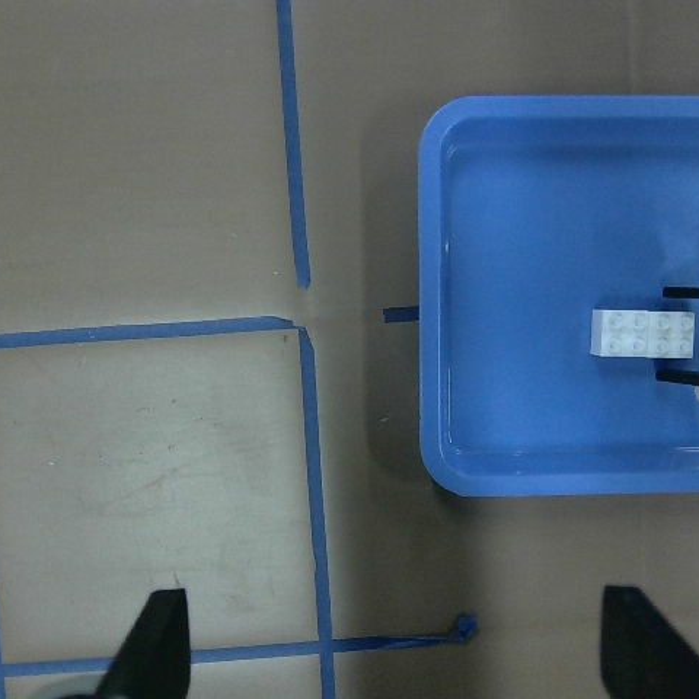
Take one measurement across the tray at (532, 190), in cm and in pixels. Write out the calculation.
Physical span ≈ 26.3 cm
Opposite edges: (613, 98), (613, 491)
Apparent span = 491 - 98 = 393 px
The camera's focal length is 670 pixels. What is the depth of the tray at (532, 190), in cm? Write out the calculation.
Depth = focal length * physical span / apparent span = 670 * 26.3 / 393 = 44.8 cm
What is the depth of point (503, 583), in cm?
49.8
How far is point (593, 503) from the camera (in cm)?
49.5
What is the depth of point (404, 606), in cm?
49.8
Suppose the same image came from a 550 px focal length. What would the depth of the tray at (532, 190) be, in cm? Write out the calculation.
Depth = focal length * physical span / apparent span = 550 * 26.3 / 393 = 36.8 cm
